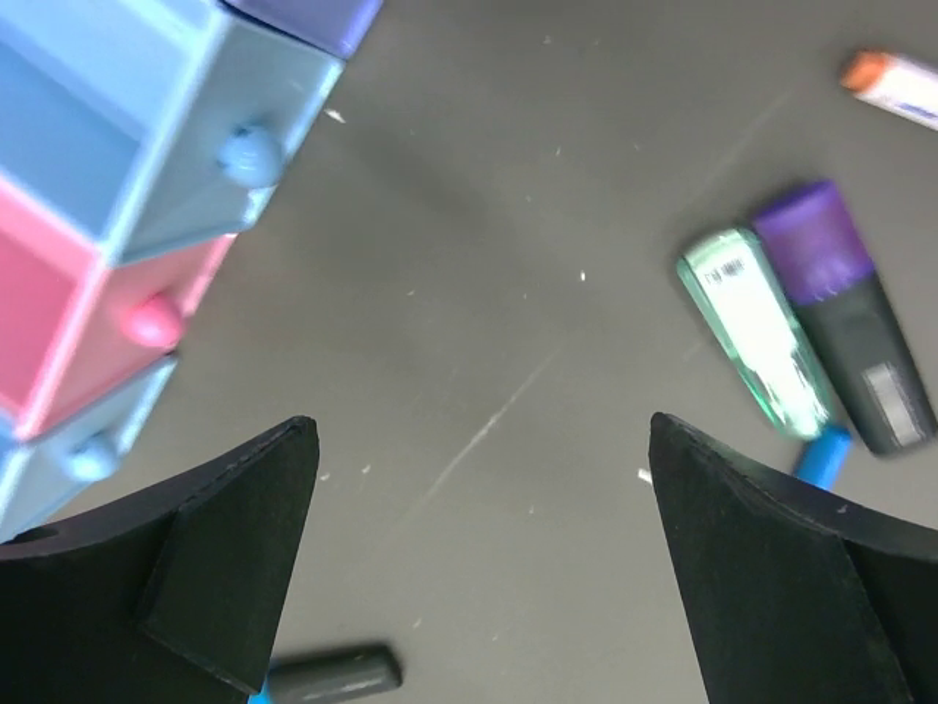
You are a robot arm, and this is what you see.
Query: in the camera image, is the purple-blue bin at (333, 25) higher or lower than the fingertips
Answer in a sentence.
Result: In the camera image, the purple-blue bin at (333, 25) appears higher than the fingertips.
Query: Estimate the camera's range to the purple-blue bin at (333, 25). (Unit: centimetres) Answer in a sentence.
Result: The range from the camera to the purple-blue bin at (333, 25) is 17.8 cm.
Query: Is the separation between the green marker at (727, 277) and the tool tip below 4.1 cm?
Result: no
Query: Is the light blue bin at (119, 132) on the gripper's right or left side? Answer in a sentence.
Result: Relative to the end effector, the light blue bin at (119, 132) falls on the left.
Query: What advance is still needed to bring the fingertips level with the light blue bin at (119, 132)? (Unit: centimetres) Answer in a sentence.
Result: For the fingertips to be even with the light blue bin at (119, 132), the arm must advance 11.6 cm.
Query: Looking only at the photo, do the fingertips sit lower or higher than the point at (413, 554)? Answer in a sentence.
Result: The fingertips are higher in the photo.
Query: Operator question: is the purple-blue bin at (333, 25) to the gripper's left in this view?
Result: yes
